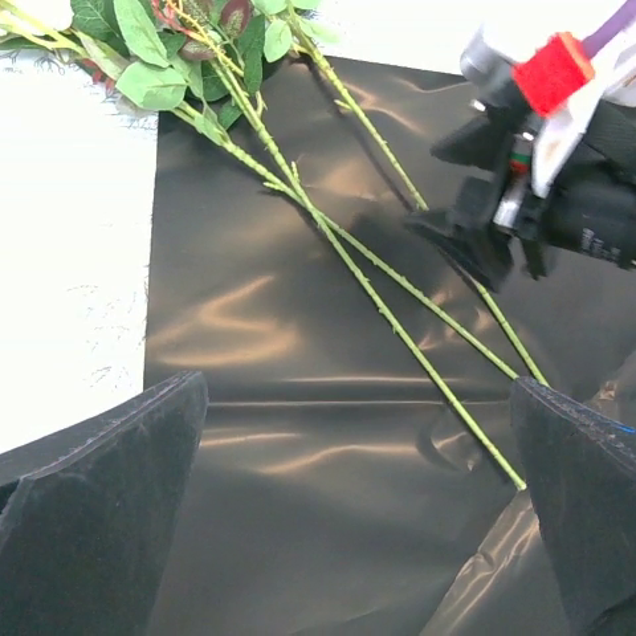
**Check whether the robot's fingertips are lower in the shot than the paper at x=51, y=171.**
Yes.

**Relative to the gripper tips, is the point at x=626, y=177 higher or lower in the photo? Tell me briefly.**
The point at x=626, y=177 is higher in the photo.

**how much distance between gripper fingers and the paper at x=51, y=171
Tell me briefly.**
The straight-line distance between the gripper tips and the paper at x=51, y=171 is 307mm.

